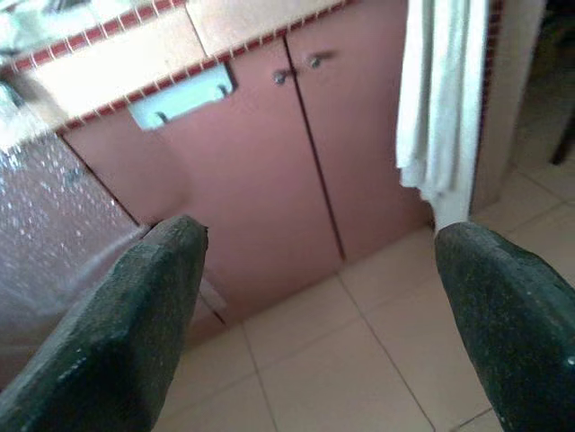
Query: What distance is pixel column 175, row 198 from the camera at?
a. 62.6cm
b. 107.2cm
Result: a. 62.6cm
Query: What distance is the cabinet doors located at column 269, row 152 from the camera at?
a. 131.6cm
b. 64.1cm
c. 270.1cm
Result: b. 64.1cm
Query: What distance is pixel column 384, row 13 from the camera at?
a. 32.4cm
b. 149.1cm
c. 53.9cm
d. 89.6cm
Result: c. 53.9cm
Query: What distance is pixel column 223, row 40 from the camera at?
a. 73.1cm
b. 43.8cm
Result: b. 43.8cm
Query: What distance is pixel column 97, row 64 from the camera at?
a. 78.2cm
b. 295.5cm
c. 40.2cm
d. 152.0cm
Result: c. 40.2cm
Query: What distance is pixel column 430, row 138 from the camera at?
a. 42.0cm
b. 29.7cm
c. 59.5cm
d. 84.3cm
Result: c. 59.5cm
